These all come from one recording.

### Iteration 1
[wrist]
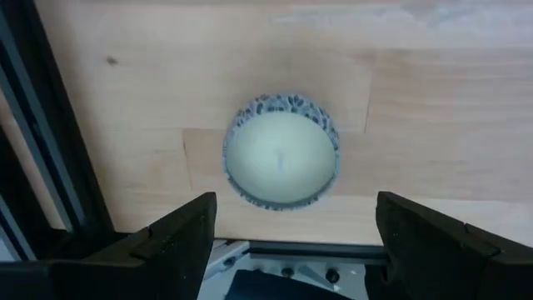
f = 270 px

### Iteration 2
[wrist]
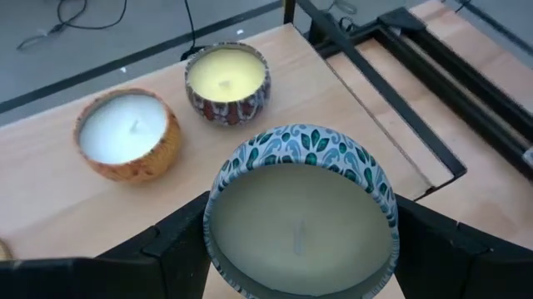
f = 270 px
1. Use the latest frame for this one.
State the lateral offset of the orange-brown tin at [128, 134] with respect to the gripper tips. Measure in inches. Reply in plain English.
Looks like 3.7 inches left.
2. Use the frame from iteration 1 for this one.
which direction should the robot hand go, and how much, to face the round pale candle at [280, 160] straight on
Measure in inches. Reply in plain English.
0.2 inches left and 0.2 inches up.
